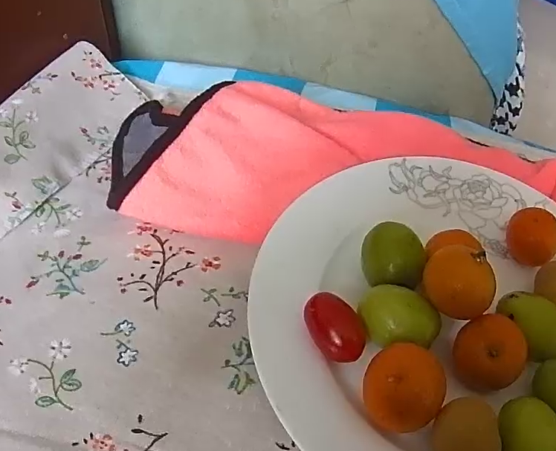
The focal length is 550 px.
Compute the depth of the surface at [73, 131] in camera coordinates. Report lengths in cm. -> 35.6 cm.
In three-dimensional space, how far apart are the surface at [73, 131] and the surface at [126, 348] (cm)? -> 18.2 cm.
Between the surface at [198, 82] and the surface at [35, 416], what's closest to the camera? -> The surface at [35, 416].
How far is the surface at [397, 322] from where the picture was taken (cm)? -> 21.9 cm.
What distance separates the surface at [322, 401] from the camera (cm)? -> 21.1 cm.
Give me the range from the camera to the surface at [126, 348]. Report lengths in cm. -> 23.9 cm.
